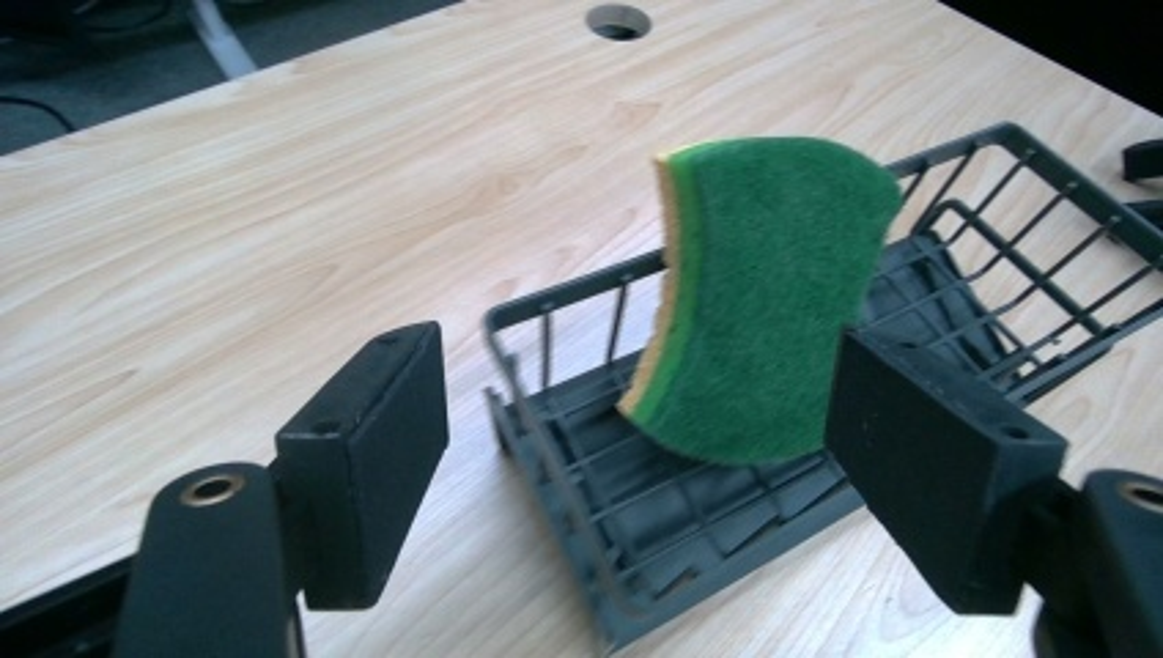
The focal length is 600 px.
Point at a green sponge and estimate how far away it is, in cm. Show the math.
Pixel: (780, 204)
Edges: (732, 462), (786, 137)
Apparent size = √((786 − 732)² + (462 − 137)²) = 329 px
Physical size ≈ 9.8 cm
Depth = focal length × physical size ÷ apparent size = 600 × 9.8 ÷ 329 = 17.9 cm
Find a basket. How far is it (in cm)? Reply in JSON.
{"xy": [648, 503], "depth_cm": 22.2}
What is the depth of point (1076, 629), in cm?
5.9
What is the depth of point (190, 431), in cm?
25.2
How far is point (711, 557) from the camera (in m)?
0.223
